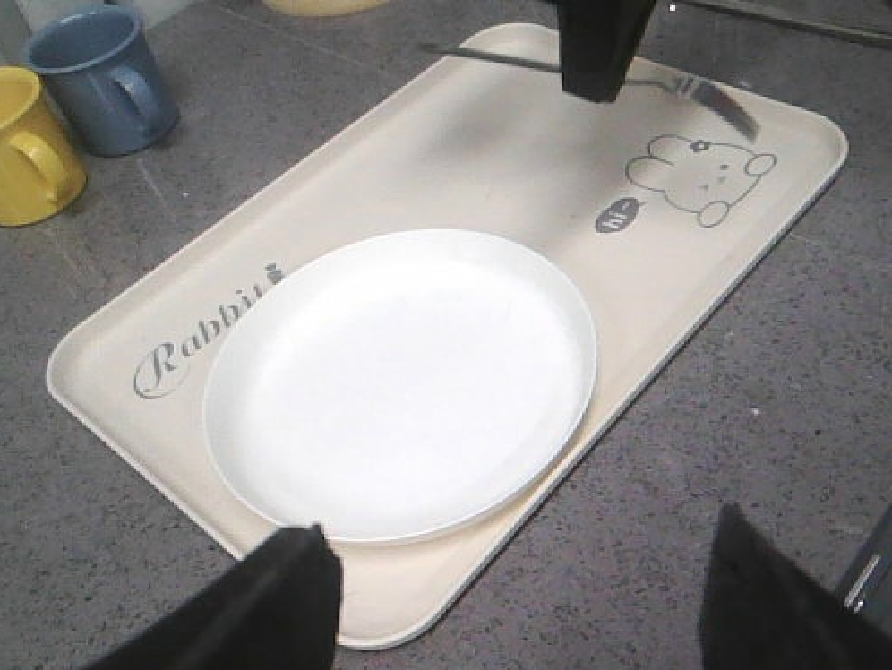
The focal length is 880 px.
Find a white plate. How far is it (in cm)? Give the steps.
Location: (409, 377)
Endpoints: (212, 455), (589, 317)
Span in pixels = sqrt((589 - 212)^2 + (455 - 317)^2) = 401 px
Real span ≈ 18.1 cm
Distance = focal length * real span / span in pixels = 880 * 18.1 / 401 = 39.7 cm
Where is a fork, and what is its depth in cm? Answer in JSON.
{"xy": [688, 88], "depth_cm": 53.5}
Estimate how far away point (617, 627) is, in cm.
33.5
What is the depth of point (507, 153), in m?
0.524
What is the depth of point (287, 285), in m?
0.447
